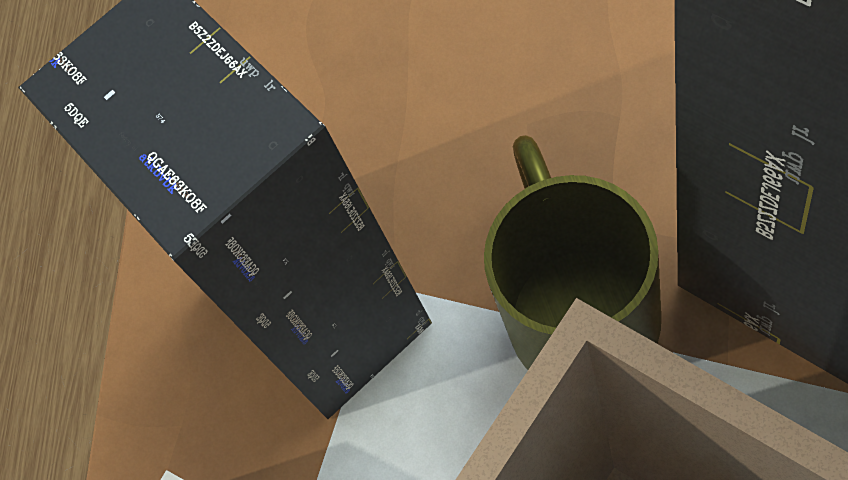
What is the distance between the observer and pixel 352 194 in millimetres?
441

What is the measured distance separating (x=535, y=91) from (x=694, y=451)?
24.1cm

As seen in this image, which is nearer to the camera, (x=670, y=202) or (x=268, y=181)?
(x=268, y=181)

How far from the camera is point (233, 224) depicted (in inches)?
15.80

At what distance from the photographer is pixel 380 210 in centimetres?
59.9

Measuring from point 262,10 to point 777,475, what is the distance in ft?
1.267

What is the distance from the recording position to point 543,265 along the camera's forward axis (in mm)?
568

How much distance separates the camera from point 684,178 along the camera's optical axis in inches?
17.84

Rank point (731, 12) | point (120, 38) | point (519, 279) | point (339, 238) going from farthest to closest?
point (519, 279) > point (339, 238) > point (120, 38) > point (731, 12)

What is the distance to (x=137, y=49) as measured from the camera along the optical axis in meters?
0.425

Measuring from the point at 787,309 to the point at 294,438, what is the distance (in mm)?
219

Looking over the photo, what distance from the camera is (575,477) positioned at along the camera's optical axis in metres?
0.467

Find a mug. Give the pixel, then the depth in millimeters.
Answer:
(570, 255), 567 millimeters

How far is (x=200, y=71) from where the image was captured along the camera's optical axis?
41.6 centimetres

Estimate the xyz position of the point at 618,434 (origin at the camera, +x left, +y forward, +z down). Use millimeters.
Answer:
(-71, 466, 71)

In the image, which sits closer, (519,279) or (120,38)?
(120,38)

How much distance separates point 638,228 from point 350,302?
11.8cm

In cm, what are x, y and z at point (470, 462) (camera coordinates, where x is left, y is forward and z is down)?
(-1.4, 36.9, 6.5)
